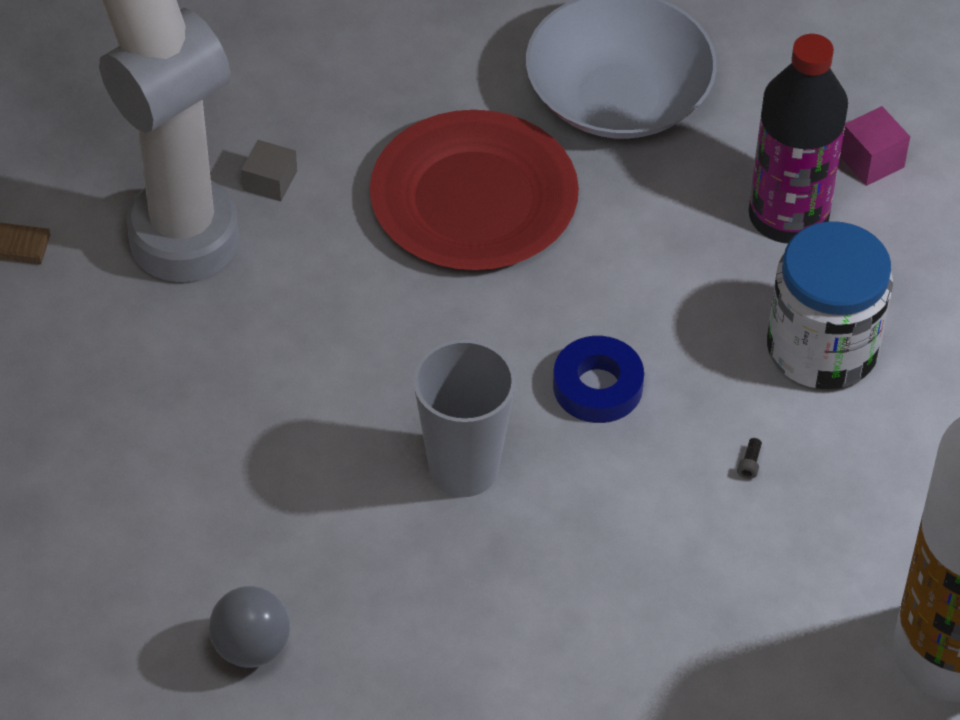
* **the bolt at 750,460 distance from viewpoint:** 7.0 ft
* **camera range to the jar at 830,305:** 6.9 ft
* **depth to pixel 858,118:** 7.5 ft
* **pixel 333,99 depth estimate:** 7.7 ft
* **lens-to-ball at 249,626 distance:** 6.5 ft
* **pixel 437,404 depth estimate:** 6.9 ft
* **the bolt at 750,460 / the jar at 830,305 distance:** 0.4 ft
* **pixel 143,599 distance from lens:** 6.8 ft
